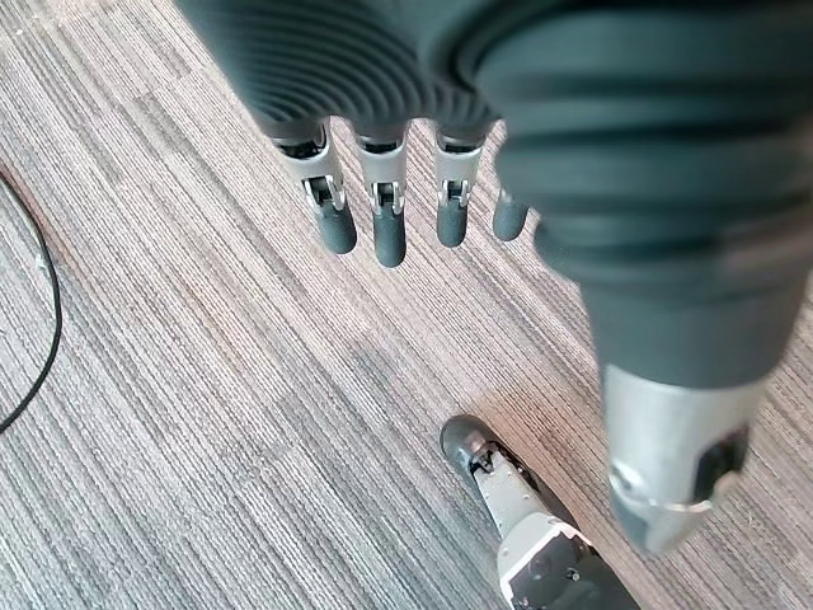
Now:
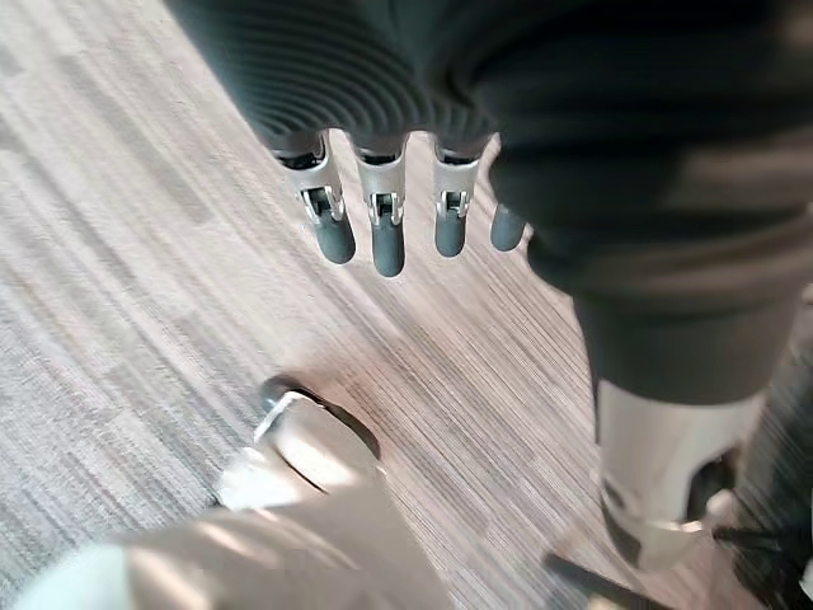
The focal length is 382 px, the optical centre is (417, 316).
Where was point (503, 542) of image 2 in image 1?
out of view
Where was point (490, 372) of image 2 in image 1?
hidden
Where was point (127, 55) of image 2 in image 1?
hidden
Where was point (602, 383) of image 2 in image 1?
on the gripper
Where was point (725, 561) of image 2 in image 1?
out of view
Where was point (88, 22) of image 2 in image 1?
hidden
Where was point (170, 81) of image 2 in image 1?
hidden
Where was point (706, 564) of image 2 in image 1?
out of view
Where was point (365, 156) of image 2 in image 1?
on the gripper
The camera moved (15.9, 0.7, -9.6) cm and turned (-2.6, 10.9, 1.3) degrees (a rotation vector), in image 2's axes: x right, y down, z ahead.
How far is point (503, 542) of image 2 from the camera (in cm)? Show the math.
In image 1: out of view, so can't triangulate
Estimated depth ≈ 56.3 cm
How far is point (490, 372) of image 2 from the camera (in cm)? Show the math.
In image 1: hidden, so can't triangulate
Estimated depth ≈ 61.0 cm
